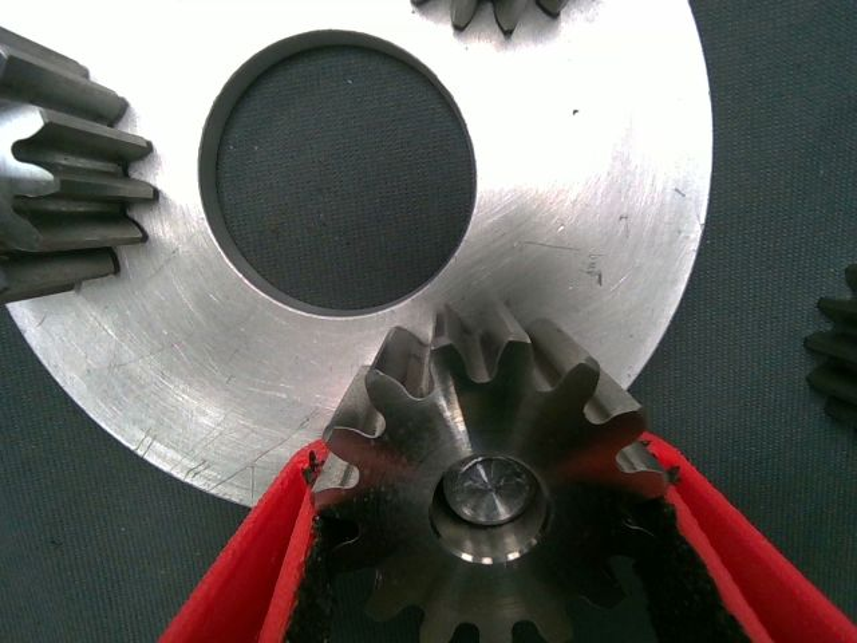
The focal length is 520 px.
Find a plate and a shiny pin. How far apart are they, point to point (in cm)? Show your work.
Plate: pixel (589, 201), depth ≈ 9.8 cm
Shiny pin: pixel (489, 493), depth ≈ 7.4 cm
Offset across the image ≈ 5.2 cm
Depth offset = 9.8 - 7.4 = 2.4 cm
Distance = √(offset across the image² + depth offset²) = √(5.2² + 2.4²) = 5.7 cm
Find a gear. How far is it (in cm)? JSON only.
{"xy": [489, 427], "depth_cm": 6.9}
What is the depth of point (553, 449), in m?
0.07
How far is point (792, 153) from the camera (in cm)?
10.4
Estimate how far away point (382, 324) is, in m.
0.10
